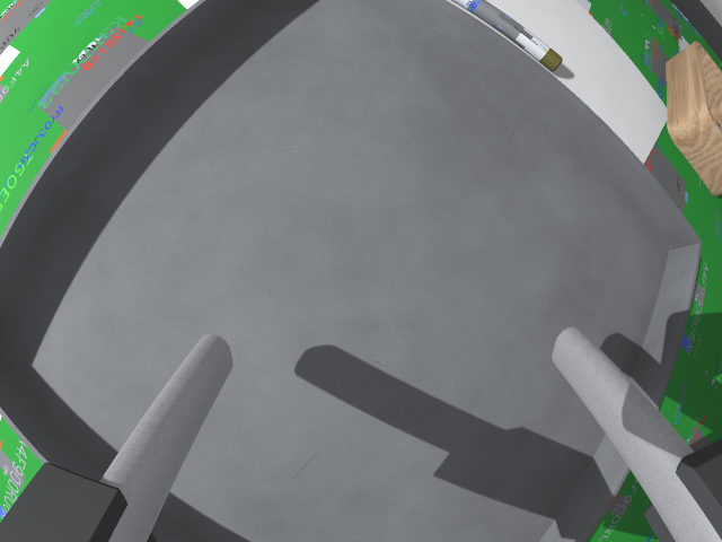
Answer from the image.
Determine whether the gripper is lined up with the tray @ (x=343, y=277) to a tolerance of 1.3 inches. Write 1 for yes and 0 for no. 1
Determine whether the gripper is lined up with the spot at pixel (x=228, y=304) to a tolerance of 2 inches. Write 1 for yes and 0 for no. 0
What's the spacing between the jaw tips and the tray @ (x=695, y=113)? Roughly 11 inches
How far forward, along the gripper's axis, is the marker from the tips of the jaws? Roughly 5 inches
